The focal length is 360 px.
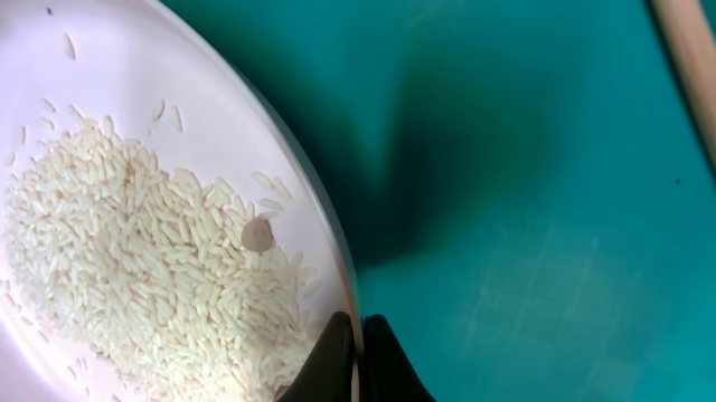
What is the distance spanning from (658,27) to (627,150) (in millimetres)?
28

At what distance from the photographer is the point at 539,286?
10.5 cm

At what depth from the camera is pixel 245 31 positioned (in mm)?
102

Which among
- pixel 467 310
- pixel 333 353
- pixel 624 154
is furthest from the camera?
pixel 467 310

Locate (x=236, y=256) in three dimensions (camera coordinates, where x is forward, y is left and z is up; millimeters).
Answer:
(114, 38, -17)

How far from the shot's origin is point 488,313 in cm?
11.1

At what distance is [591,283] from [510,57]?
6.6cm

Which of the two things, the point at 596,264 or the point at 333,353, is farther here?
the point at 596,264

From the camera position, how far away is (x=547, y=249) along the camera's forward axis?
0.102 m

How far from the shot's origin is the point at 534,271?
0.104 metres

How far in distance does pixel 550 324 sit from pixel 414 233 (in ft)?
0.160

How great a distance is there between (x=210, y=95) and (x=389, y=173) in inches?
2.19

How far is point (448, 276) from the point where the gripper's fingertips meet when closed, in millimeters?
34

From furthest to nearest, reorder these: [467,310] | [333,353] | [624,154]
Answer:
1. [467,310]
2. [624,154]
3. [333,353]

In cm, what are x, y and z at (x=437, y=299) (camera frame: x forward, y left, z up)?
(11.4, -2.5, -3.1)

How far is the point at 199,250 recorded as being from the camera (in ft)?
0.384

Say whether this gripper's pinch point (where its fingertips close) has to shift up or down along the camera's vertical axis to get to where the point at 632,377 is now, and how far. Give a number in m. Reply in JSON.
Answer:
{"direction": "down", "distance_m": 0.019}

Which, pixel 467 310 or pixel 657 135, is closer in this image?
pixel 657 135

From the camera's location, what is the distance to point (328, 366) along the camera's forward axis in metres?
0.065

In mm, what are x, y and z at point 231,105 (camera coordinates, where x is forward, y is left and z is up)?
(102, 36, 27)

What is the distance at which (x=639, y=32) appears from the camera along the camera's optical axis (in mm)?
83

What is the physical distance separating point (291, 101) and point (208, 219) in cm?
4.5

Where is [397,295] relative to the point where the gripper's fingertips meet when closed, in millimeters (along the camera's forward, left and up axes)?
(21, -13, 4)

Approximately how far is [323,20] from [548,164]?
71 mm

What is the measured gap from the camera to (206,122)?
0.105 m

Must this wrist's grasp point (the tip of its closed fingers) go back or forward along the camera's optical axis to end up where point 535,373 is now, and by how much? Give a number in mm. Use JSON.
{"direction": "forward", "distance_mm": 18}

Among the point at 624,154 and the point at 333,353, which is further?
the point at 624,154
